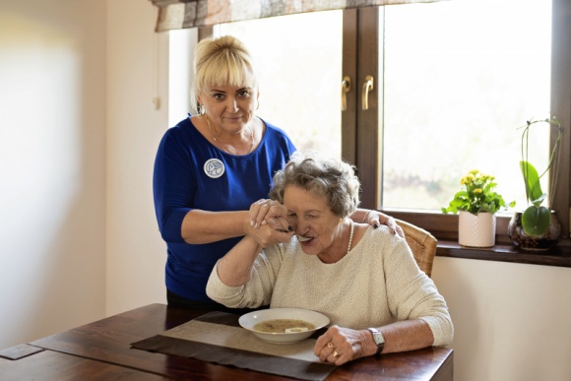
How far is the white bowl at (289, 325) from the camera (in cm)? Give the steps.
Edge pixels: (238, 323), (329, 323)
Physical size ≈ 25.9 cm
Size in pixels = 329 - 238 = 91 px
Focal length ≈ 610 px
Depth = focal length * physical size / size in pixels = 610 * 25.9 / 91 = 173.6 cm
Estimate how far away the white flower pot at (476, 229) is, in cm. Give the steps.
Edge pixels: (457, 229), (496, 229)
Physical size ≈ 15.2 cm
Size in pixels = 496 - 457 = 39 px
Depth = focal length * physical size / size in pixels = 610 * 15.2 / 39 = 237.7 cm
